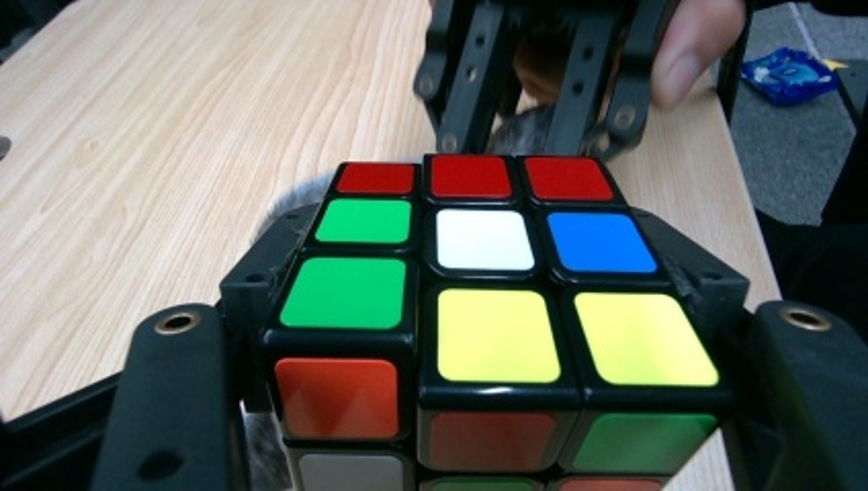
The breadth of the blue packet at (789, 76) is about 18.1 centimeters.
Taking depth into account, the blue packet at (789, 76) and the cube at (482, 297) are 148.0 centimeters apart.
Of the blue packet at (789, 76) and the cube at (482, 297), the lower depth value goes to the cube.
The cloth at (523, 127) lies at roughly 14.3 centimeters from the camera.
